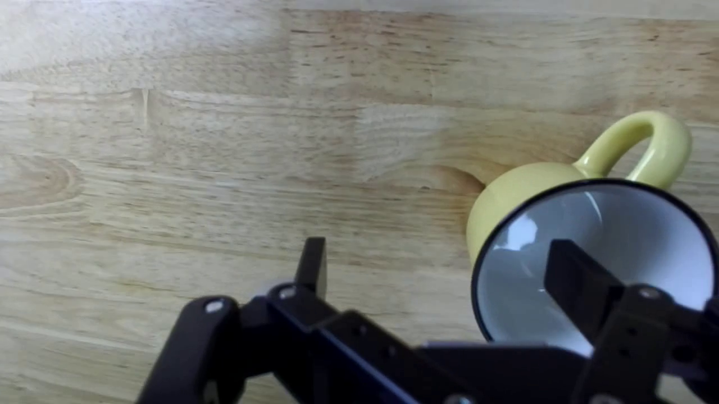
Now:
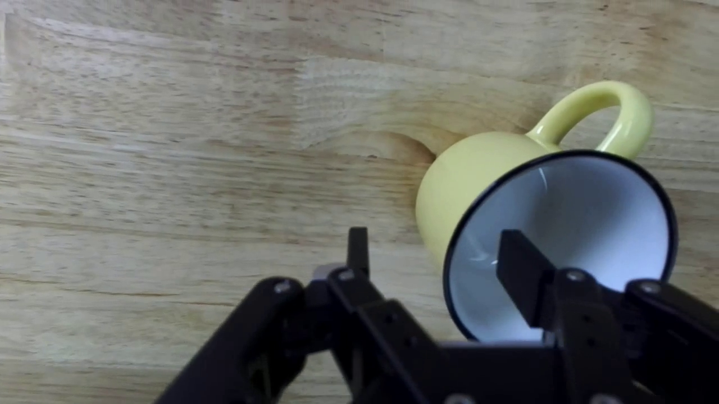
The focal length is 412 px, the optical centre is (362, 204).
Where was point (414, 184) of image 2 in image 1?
[465, 212]
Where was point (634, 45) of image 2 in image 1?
[694, 71]
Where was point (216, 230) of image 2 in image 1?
[292, 252]
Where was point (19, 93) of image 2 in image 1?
[154, 146]
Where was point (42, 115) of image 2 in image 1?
[168, 161]
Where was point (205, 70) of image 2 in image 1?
[284, 120]
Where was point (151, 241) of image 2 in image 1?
[242, 260]
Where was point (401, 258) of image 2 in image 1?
[456, 284]
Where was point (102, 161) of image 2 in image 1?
[208, 195]
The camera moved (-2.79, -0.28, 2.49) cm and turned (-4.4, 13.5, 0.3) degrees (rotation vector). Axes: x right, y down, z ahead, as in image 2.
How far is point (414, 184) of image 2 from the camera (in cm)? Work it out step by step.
Match in image 1: (465, 212)
Lens distortion: small
Without the rotation = (465, 212) rotated by (4.4, -13.5, -0.3) degrees = (366, 180)
Disparity in x = 366 - 414 = -48 px
Pixels from centre = 366 - 362 = 4 px
Depth = (focal length · move right - pixels from centre · move ahead) / disparity = (412 · (-2.79) - 4 · 2.49) / (-48) = (-1149.48 - 9.96) / (-48) = -1159.44 / (-48) = 24.2 cm
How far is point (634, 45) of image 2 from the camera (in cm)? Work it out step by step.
Match in image 1: (694, 71)
Lens distortion: small
Without the rotation = (694, 71) rotated by (4.4, -13.5, -0.3) degrees = (563, 55)
Disparity in x = 563 - 634 = -71 px
Pixels from centre = 563 - 362 = 201 px
Depth = (focal length · move right - pixels from centre · move ahead) / disparity = (412 · (-2.79) - 201 · 2.49) / (-71) = (-1149.48 - 500.49) / (-71) = -1649.97 / (-71) = 23.2 cm
